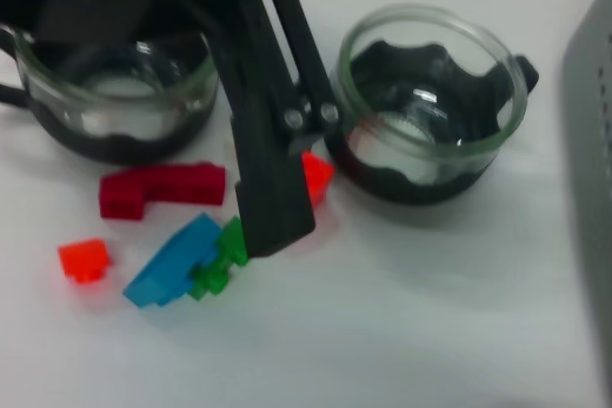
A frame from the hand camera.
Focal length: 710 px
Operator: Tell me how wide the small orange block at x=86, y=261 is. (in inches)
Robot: 0.6 inches
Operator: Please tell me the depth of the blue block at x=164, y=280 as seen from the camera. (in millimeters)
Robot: Around 237 millimeters.
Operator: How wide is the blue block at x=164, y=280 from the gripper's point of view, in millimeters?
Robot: Something like 15 millimeters.
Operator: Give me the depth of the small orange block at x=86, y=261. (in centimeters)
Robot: About 24.9 centimeters.
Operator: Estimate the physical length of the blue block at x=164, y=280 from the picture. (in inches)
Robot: 1.5 inches, roughly.
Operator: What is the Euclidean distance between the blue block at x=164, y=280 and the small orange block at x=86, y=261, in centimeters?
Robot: Best guess: 3.2 centimeters.
